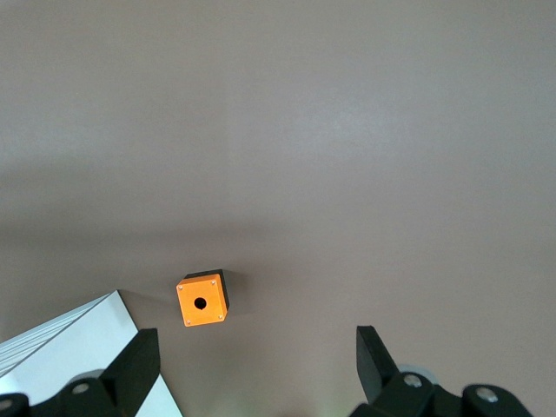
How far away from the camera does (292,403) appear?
2.207 ft

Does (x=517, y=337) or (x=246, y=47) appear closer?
(x=246, y=47)

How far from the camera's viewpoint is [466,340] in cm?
64.9

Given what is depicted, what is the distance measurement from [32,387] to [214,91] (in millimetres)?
500

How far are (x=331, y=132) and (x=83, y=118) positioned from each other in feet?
1.484

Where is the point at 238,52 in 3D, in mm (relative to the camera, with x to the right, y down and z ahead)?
(-73, -277, 590)

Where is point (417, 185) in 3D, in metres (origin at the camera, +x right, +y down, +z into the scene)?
(0.251, -0.045, 0.613)

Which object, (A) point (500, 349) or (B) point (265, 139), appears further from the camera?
(A) point (500, 349)

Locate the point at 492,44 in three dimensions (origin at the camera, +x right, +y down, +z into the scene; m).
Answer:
(0.369, -0.287, 0.579)

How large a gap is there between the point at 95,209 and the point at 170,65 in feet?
0.987

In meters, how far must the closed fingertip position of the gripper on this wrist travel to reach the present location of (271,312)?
0.504

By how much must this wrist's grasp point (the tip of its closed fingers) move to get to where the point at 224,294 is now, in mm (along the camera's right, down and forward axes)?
(-91, 95, 455)

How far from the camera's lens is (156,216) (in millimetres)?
630

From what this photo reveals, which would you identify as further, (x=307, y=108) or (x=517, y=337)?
(x=517, y=337)

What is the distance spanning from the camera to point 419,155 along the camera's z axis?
23.86 inches

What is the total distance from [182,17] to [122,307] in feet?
1.779

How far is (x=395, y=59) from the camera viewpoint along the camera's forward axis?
1.921 ft

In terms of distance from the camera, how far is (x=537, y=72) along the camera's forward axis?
0.583 meters

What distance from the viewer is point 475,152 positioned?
60.3 centimetres

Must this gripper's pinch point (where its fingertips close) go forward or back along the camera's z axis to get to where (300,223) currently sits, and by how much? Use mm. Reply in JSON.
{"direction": "forward", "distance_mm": 462}

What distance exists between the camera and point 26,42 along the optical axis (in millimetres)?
595

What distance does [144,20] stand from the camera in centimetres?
58.6

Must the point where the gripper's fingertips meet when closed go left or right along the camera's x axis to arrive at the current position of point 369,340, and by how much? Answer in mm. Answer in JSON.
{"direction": "right", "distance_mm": 46}

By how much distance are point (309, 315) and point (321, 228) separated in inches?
6.76

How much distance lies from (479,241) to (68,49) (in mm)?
829
